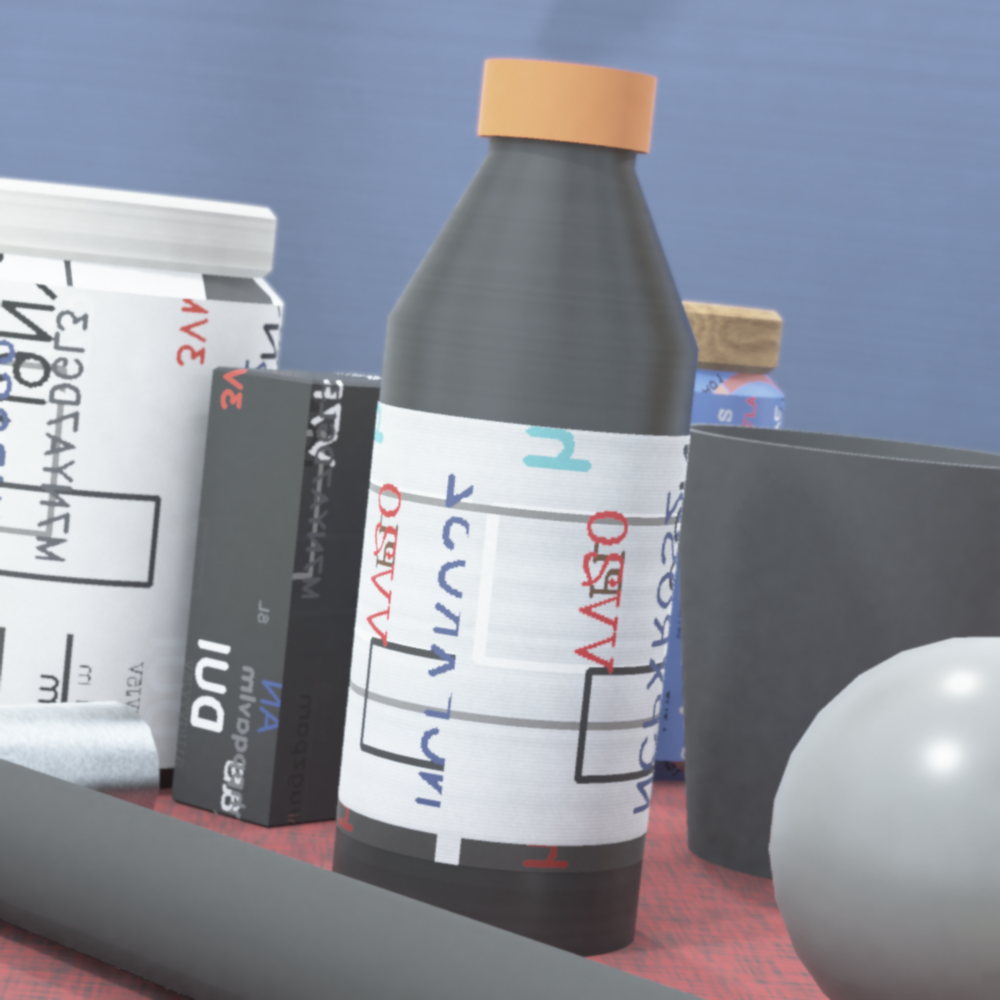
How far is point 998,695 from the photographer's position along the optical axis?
1.415 feet

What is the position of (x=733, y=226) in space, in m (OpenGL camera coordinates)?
(0.094, 0.110, -1.166)

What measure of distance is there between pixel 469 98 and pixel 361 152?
51 millimetres

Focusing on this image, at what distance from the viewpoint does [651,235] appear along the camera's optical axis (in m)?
0.502

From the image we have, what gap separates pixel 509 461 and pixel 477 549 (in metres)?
0.016

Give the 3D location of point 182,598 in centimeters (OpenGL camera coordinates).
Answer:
(-6.5, -2.0, -59.8)

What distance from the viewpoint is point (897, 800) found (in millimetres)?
426

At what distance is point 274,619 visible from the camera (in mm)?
577

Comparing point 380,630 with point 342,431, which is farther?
point 342,431

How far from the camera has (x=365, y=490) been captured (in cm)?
58.8

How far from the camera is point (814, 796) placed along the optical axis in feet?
1.437

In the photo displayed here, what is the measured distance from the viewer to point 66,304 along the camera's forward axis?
22.93 inches

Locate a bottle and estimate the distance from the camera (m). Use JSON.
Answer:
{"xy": [524, 530], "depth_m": 0.486}

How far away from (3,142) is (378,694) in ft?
2.574

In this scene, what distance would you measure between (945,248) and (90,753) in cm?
68.0

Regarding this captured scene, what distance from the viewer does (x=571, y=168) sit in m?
0.495

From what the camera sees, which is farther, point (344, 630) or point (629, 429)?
point (344, 630)

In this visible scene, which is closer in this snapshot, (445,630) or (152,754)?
(445,630)
